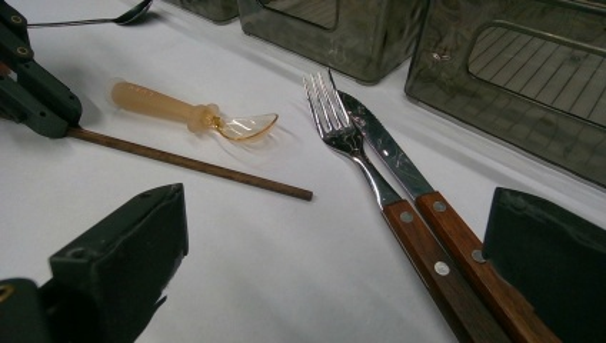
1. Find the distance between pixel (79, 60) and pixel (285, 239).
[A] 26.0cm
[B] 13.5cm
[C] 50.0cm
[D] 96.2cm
[A] 26.0cm
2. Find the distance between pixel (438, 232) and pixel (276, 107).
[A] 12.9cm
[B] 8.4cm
[A] 12.9cm
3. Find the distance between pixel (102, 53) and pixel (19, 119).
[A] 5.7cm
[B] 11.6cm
[B] 11.6cm
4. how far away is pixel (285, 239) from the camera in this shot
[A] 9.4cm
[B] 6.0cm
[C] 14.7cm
[C] 14.7cm
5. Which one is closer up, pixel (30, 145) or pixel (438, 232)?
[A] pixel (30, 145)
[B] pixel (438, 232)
[B] pixel (438, 232)
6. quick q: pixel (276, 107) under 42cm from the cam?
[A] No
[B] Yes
[B] Yes
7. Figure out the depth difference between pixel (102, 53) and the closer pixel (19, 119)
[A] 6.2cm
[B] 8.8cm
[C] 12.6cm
[B] 8.8cm
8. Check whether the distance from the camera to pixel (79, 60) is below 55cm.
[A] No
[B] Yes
[B] Yes
